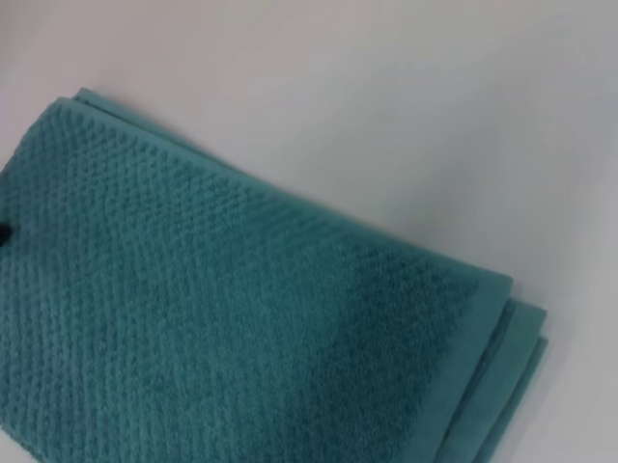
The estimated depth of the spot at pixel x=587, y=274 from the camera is 29 cm.
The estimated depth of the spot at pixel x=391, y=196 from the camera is 31 cm.
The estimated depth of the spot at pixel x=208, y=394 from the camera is 31 cm.
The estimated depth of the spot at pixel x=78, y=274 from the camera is 33 cm.
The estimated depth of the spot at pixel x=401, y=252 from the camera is 30 cm.
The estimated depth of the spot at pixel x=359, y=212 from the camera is 31 cm.
